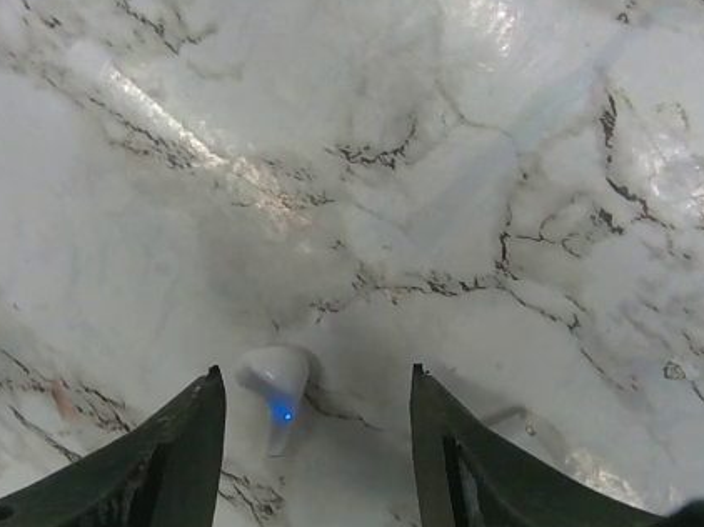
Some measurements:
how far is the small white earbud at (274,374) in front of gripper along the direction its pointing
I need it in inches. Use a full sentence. Moving straight along its axis, the tool tip reaches the level of the small white earbud at (274,374) after 0.6 inches.
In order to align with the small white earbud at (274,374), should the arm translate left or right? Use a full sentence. With the gripper as reference, the small white earbud at (274,374) sits to the left.
